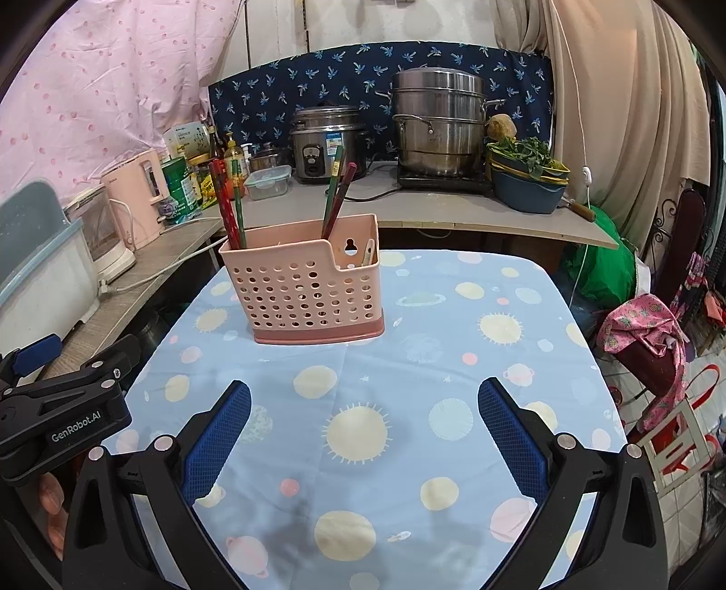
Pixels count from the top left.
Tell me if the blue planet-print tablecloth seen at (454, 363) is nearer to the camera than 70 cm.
yes
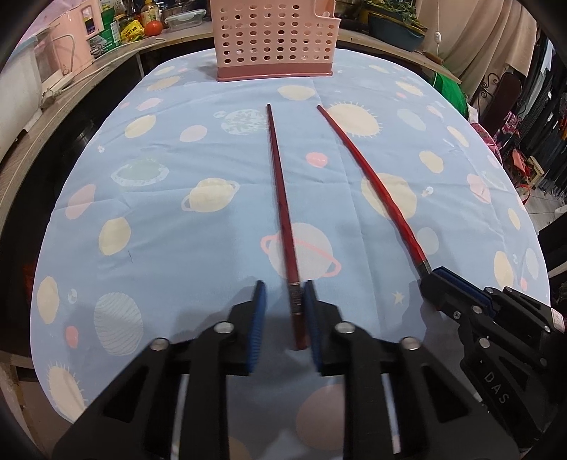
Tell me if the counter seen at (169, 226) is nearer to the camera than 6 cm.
no
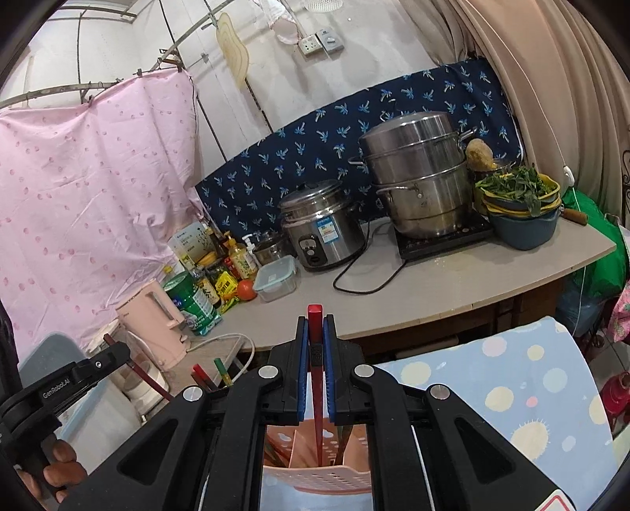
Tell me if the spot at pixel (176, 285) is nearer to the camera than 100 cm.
yes
